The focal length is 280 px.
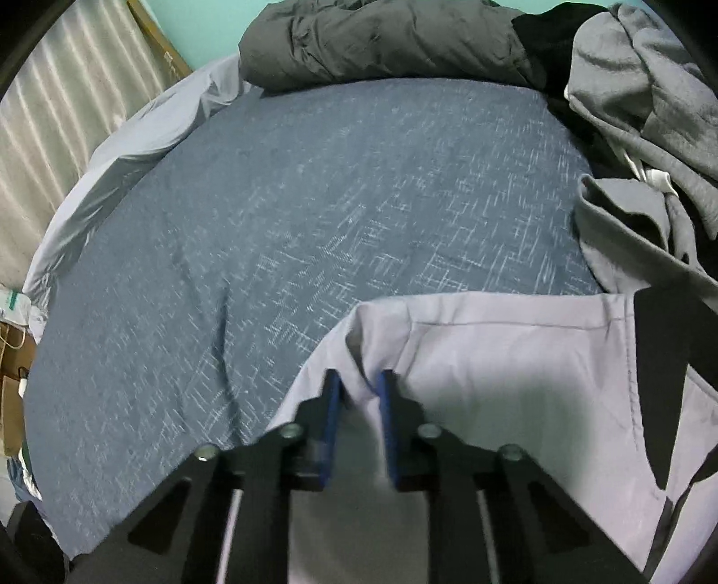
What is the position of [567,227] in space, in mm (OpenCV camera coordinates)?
(149, -56, 147)

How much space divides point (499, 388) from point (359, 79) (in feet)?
1.72

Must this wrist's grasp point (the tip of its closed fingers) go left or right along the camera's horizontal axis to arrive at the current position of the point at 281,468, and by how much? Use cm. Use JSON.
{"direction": "left", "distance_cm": 2.1}

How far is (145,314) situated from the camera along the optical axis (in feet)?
0.71

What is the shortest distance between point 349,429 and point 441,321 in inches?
2.59

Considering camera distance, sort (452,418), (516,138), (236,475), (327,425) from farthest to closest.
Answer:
(516,138)
(452,418)
(327,425)
(236,475)

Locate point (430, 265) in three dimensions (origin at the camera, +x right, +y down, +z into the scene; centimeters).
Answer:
(4.4, -2.4, 16.1)

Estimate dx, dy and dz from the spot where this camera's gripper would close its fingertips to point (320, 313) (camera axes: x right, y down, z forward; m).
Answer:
(-0.023, -0.032, 0.034)

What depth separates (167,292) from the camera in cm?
22.1

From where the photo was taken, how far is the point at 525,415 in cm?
9.7

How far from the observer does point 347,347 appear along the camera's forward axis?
0.12 m

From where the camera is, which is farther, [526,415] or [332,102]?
[332,102]

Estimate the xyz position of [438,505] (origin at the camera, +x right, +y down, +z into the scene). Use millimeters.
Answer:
(19, 46, 49)

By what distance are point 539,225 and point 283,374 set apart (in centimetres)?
19.3

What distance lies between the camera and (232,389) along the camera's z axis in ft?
0.50

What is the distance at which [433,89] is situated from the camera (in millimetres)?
296

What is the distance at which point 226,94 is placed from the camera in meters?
0.59

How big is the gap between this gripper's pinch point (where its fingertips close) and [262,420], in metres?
0.06

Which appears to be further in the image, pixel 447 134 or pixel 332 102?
pixel 332 102

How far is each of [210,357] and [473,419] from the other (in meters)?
0.17

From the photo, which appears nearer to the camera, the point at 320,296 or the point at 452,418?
the point at 452,418

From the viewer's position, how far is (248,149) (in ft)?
1.09

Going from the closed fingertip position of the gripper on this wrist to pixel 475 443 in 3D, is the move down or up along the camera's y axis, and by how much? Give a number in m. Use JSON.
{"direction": "down", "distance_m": 0.023}

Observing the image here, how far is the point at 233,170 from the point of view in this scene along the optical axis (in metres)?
0.31

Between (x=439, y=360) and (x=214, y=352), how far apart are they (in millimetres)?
145

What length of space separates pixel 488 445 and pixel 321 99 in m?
0.51

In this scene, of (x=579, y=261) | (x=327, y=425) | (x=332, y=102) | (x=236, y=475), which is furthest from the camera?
(x=332, y=102)
